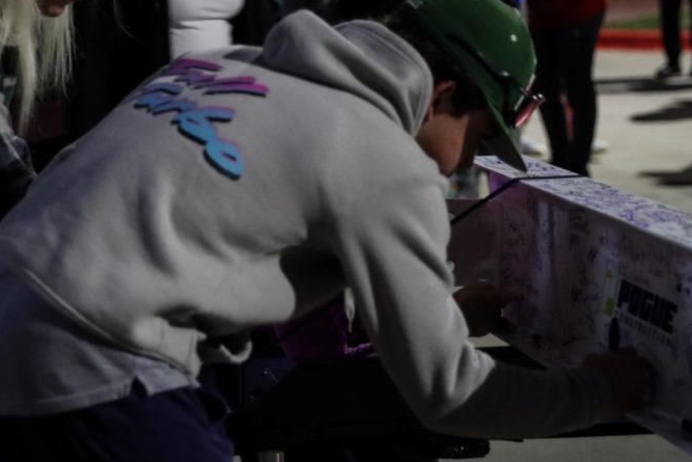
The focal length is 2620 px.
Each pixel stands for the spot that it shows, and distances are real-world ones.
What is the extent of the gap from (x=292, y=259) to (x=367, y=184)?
0.83 feet

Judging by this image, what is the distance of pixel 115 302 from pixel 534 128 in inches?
566

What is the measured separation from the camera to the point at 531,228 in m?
4.99

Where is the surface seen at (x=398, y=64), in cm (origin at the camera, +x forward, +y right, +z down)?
(368, 7, -23)

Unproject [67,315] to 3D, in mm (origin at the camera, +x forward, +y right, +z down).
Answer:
(3415, -363, 110)

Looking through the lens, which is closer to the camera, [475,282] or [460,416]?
[460,416]

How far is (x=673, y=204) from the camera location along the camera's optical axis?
12727 millimetres

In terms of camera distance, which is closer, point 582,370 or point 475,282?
point 582,370

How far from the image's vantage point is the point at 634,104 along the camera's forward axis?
1886cm

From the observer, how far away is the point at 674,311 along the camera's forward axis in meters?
4.04

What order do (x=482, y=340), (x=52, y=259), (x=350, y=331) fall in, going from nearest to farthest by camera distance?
(x=52, y=259), (x=350, y=331), (x=482, y=340)

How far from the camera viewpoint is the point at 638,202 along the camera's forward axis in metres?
4.55

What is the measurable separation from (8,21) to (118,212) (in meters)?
0.85

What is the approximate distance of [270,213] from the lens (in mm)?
3469

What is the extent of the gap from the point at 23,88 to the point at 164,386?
3.65 feet

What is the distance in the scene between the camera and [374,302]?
3.53 metres

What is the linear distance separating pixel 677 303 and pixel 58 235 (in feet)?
3.47

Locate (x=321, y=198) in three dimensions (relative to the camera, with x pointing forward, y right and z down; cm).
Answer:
(346, -3, -4)

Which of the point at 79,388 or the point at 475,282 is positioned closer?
the point at 79,388

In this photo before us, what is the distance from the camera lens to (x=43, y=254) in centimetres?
344

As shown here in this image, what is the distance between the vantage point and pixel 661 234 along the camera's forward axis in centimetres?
406

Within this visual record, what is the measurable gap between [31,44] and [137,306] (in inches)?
43.0

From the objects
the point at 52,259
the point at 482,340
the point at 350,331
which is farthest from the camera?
the point at 482,340
